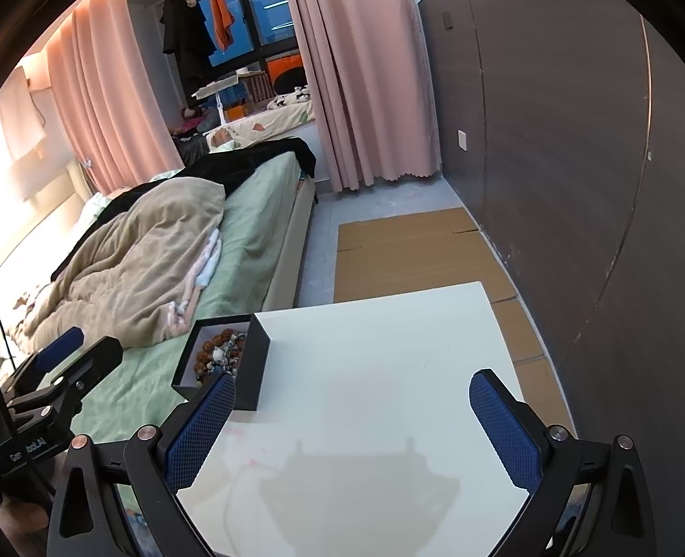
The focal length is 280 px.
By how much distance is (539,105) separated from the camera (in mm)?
499

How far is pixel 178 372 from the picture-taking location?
314 millimetres

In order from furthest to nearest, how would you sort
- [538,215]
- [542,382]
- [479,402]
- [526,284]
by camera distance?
1. [526,284]
2. [538,215]
3. [542,382]
4. [479,402]

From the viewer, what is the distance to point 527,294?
2.674 ft

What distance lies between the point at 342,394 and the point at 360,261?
3.082 feet

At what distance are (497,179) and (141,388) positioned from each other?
1217 millimetres

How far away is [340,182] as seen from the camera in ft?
5.476

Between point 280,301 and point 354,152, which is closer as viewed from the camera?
point 280,301

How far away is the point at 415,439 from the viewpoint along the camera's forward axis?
249 mm

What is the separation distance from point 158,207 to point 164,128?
1.354m

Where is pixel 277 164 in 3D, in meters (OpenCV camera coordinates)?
(-0.278, -0.488, 1.121)

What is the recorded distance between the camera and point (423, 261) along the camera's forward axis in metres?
1.130

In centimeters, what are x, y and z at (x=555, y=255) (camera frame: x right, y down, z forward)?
(58.4, -7.2, 61.1)

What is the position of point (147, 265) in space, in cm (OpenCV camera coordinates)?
(-47.0, -3.8, 55.9)

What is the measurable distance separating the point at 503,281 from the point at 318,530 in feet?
3.302

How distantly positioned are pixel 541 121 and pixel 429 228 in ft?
2.634

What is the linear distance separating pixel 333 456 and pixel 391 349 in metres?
0.149

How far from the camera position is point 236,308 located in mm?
566

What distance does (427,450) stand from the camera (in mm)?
236

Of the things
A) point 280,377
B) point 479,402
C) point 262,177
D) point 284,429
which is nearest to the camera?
point 479,402

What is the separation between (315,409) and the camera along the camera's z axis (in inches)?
11.89

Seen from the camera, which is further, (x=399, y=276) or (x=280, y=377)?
(x=399, y=276)

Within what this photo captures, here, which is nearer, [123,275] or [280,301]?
[123,275]
